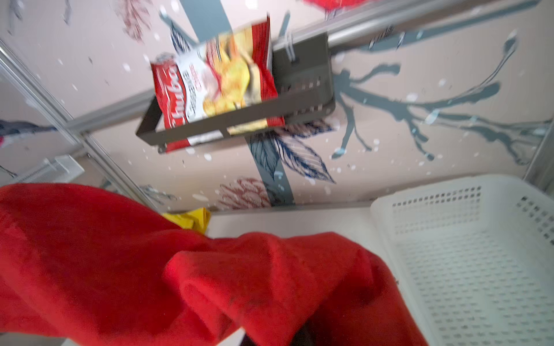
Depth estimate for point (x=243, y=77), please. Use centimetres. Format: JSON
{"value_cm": 33.0}
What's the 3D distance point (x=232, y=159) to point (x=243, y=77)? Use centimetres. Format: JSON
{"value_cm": 31.9}
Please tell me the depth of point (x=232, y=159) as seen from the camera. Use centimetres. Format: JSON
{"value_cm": 61.5}
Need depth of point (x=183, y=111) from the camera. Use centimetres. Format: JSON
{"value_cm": 38.2}
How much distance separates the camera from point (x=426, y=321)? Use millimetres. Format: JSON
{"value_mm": 331}
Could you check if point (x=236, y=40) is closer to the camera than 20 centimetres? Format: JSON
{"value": false}
